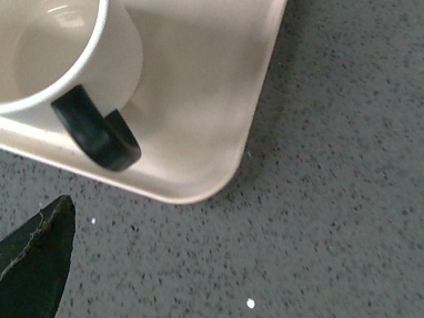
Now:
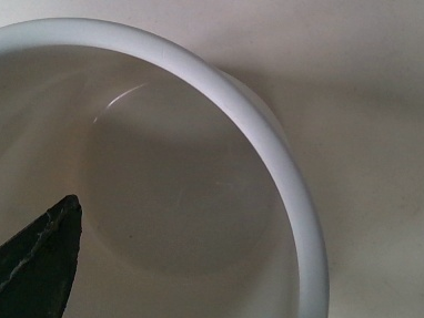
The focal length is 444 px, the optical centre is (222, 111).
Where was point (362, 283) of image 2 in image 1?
[176, 134]
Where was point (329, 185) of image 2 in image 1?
[163, 74]
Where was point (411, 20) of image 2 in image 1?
out of view
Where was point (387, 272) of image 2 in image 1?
[192, 127]
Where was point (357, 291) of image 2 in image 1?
[172, 139]
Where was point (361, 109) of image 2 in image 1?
[186, 33]
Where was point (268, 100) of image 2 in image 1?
[134, 24]
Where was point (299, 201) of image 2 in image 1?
out of view
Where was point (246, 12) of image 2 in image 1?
out of view
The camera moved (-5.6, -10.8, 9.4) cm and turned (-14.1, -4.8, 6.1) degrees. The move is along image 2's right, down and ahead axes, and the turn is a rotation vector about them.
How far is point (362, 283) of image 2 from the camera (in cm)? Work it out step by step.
Same point in image 1: (176, 134)
Lens distortion: small
With the camera's turn undone = (176, 134) rotated by (14.1, 4.8, -6.1) degrees = (210, 27)
Shift in y = 27 - 283 = -256 px
Pixels from centre = 27 - 111 = -84 px
Depth = (focal length * move down - pixels from centre * move ahead) / shift = (444 * (-10.8) - (-84) * 9.4) / (-256) = (-4795.2 - (-789.6)) / (-256) = -4005.6 / (-256) = 15.6 cm
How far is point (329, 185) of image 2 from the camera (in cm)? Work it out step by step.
Same point in image 1: (163, 74)
Lens distortion: small
With the camera's turn undone = (163, 74) rotated by (14.1, 4.8, -6.1) degrees = (189, -35)
Shift in y = -35 - 185 = -220 px
Pixels from centre = -35 - 111 = -146 px
Depth = (focal length * move down - pixels from centre * move ahead) / shift = (444 * (-10.8) - (-146) * 9.4) / (-220) = (-4795.2 - (-1372.4)) / (-220) = -3422.8 / (-220) = 15.6 cm
